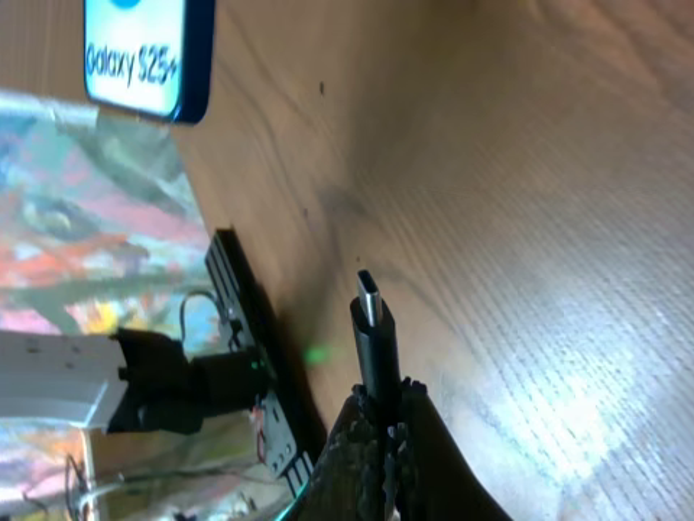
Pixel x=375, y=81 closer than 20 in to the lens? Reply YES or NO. YES
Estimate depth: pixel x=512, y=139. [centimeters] 27.8 cm
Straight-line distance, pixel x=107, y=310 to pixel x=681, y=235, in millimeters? 1218 mm
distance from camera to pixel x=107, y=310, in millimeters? 1170 mm
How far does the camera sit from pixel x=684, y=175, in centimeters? 20.5 cm
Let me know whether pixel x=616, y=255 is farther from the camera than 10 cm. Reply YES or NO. YES
